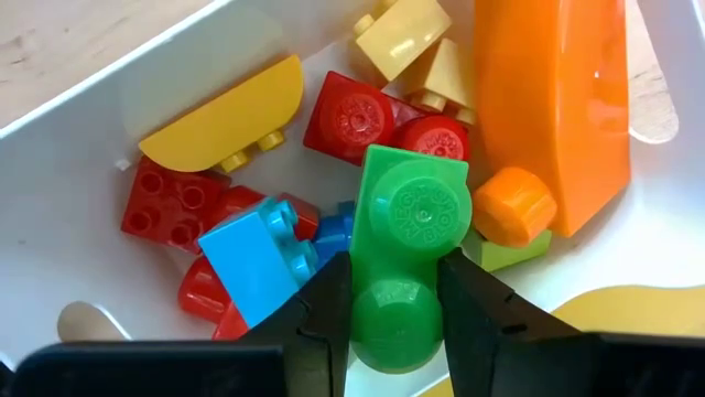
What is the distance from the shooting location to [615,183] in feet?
0.43

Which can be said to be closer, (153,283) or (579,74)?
(579,74)

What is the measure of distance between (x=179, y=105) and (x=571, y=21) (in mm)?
120

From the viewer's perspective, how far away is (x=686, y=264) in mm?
116

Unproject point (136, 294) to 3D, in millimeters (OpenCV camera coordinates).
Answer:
(-81, 34, 131)

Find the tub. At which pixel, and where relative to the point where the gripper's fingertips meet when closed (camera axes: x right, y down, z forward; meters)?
(66, 165), offset (-0.098, -0.030, -0.002)

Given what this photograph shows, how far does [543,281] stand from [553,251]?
0.62 inches

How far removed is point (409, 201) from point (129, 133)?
0.10m

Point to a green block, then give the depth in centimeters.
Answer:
(405, 254), 9.4 centimeters

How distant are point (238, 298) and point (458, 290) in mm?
64

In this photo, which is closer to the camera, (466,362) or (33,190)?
(466,362)

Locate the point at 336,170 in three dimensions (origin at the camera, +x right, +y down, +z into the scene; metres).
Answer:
(-0.009, -0.014, 0.163)

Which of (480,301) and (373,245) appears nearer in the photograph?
(480,301)

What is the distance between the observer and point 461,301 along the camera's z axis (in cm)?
7.7

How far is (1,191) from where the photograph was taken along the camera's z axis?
94 millimetres

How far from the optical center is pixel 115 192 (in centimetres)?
13.8

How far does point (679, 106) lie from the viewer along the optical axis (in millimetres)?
112

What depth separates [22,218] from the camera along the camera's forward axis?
0.10 meters

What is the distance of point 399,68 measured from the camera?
0.13 m
